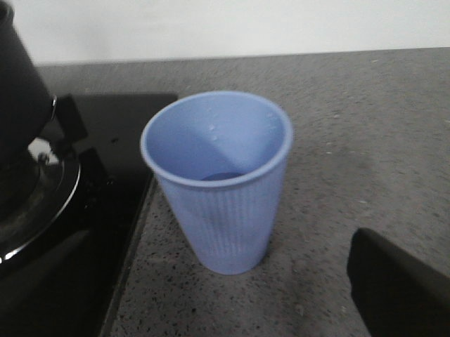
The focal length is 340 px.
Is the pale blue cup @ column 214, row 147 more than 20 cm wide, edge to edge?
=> no
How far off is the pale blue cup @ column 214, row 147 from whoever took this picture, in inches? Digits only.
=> 9.5
